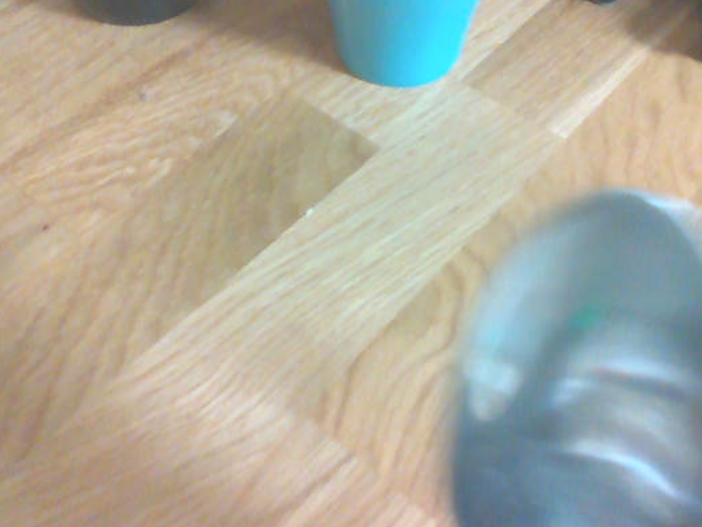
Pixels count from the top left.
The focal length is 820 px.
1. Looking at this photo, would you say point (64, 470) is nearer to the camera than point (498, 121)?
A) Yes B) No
A
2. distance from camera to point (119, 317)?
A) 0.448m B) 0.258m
B
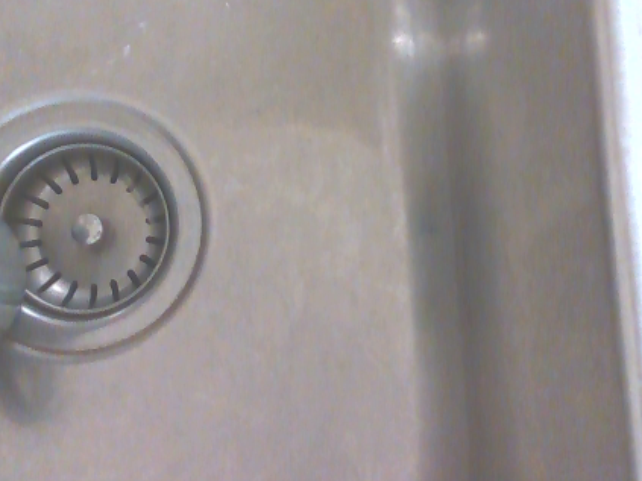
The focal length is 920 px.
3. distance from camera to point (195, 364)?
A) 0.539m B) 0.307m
B
